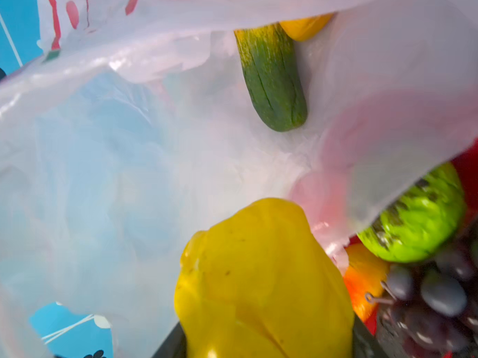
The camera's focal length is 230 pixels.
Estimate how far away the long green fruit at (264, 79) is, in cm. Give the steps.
Actual span ≈ 4.5 cm
Opposite edges: (245, 84), (298, 73)
Span in the image = √((298 − 245)² + (84 − 73)²) = 54 px
Depth = focal length × actual span ÷ span in the image = 230 × 4.5 ÷ 54 = 19.2 cm
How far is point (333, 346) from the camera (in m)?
0.069
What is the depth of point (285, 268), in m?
0.076
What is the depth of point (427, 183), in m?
0.120
